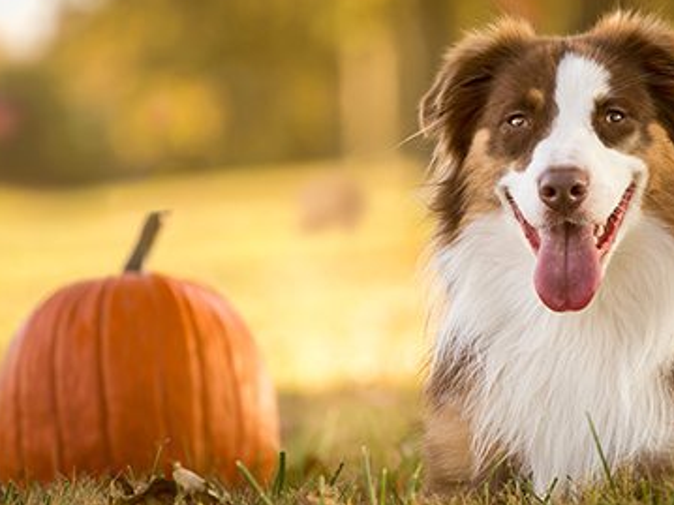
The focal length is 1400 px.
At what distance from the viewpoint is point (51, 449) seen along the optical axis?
461cm

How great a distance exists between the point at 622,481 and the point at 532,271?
2.13ft

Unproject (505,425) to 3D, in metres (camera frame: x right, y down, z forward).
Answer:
(0.46, 0.47, 3.77)

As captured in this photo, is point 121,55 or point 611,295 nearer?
point 611,295

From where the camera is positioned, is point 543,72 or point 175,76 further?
point 175,76

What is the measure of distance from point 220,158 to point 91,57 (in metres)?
9.72

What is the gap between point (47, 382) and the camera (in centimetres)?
467

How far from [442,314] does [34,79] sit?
125ft

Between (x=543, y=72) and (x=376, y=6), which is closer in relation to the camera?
(x=543, y=72)

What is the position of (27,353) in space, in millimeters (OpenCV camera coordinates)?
(-1043, 342, 4743)

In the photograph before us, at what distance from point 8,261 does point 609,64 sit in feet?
49.9

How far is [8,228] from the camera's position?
25518 mm

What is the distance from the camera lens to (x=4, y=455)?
15.5 feet

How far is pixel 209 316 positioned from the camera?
484 centimetres

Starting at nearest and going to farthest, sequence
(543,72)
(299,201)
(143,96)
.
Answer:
1. (543,72)
2. (299,201)
3. (143,96)

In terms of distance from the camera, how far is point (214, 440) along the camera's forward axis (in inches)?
186

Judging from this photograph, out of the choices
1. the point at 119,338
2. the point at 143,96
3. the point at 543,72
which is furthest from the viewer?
the point at 143,96

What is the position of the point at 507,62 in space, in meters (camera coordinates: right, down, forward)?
(0.48, -0.53, 3.93)

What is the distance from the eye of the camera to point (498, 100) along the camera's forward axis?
12.6 ft

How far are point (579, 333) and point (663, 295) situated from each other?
0.81ft

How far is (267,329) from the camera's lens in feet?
32.7

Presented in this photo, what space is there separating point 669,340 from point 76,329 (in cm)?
202

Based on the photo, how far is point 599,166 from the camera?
3.47 meters
